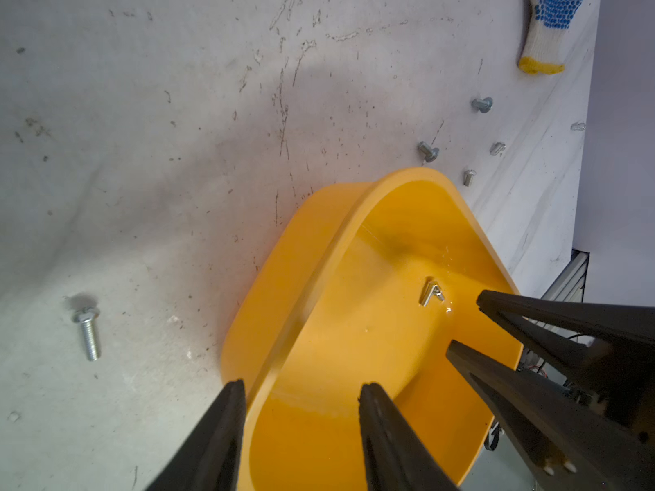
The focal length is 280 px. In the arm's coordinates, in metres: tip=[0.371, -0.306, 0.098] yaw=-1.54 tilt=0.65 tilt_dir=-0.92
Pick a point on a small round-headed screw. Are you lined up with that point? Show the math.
Small round-headed screw: at (432, 152)
Spot straight below the gripper: (240, 326)
Offset right in the image ≈ 0.151 m
Offset up in the image ≈ 0.102 m
Image right, in the arm's axes = (cos(yaw), sin(yaw)) = (cos(-1.54), sin(-1.54)) = (0.031, -1.000)
Image up, in the arm's axes = (-sin(yaw), cos(yaw)) = (1.000, 0.031)
Move = offset right * image right + offset up * image up = 0.151 * (0.031, -1.000) + 0.102 * (1.000, 0.031) = (0.107, -0.148) m
Goal = tip + move = (0.371, -0.306) + (0.107, -0.148) = (0.478, -0.454) m
Distance to move = sqrt(0.107^2 + (-0.148)^2) = 0.183 m
Lined up (within 0.02 m)? 0.183 >= 0.02, so no
